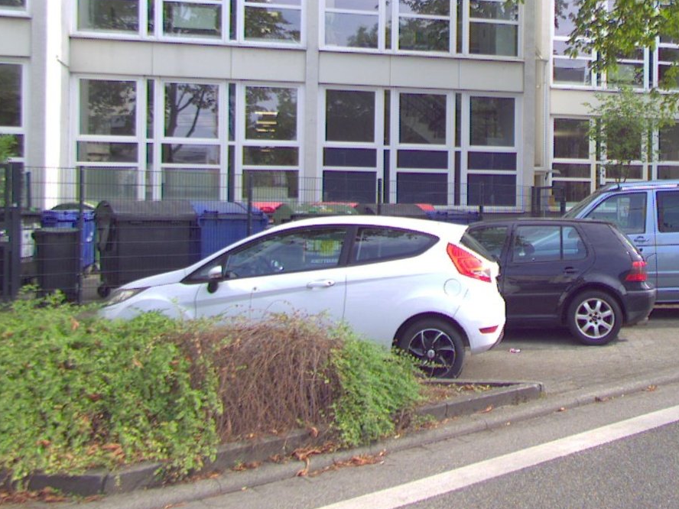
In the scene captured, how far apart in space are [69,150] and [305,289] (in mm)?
12522

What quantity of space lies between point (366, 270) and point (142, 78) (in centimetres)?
1261

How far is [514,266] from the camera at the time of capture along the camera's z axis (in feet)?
28.3

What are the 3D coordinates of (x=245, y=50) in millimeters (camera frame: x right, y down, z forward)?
(-2161, -4580, 17855)

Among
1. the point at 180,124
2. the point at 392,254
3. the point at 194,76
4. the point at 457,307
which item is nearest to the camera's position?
the point at 457,307

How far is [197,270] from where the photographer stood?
280 inches

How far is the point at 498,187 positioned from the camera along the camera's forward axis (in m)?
18.7

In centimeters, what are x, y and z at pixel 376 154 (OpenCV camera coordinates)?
(92, -233, 1837)

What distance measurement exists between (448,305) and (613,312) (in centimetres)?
290

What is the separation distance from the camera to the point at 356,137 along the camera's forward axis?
22695 mm

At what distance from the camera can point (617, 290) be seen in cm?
855

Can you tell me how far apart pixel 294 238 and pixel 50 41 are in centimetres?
1035

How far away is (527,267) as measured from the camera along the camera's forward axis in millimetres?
8624

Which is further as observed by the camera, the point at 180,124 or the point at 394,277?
the point at 180,124

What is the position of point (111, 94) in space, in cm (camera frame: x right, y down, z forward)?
(-628, -433, 2198)

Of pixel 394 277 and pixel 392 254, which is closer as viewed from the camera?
pixel 394 277

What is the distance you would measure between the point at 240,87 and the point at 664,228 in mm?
10900

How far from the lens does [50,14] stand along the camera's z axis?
16.0 m

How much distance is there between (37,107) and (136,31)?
3124 millimetres

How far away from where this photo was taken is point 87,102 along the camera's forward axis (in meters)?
19.5

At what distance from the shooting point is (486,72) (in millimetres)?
18417

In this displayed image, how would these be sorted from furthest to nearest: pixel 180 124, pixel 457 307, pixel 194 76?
pixel 180 124 → pixel 194 76 → pixel 457 307
